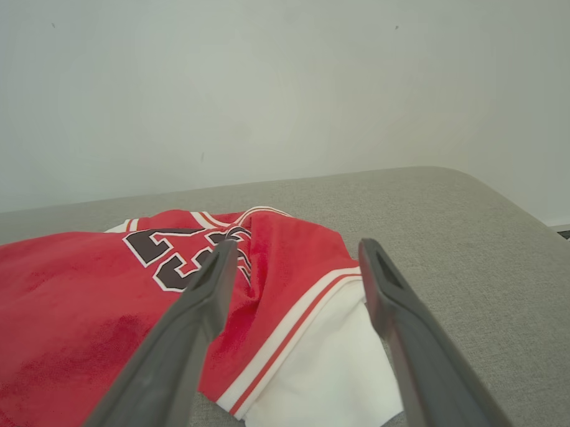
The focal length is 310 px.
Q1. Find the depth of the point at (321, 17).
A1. 0.495 m.

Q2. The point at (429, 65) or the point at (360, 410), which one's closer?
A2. The point at (360, 410).

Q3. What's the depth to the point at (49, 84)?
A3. 0.530 m.

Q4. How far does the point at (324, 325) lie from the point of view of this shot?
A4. 0.210 m.

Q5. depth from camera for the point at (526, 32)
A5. 0.508 m.

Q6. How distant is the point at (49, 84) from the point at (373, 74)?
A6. 0.556 m.

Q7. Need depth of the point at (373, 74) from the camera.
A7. 0.540 m.

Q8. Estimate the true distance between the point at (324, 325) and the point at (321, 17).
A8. 0.490 m.

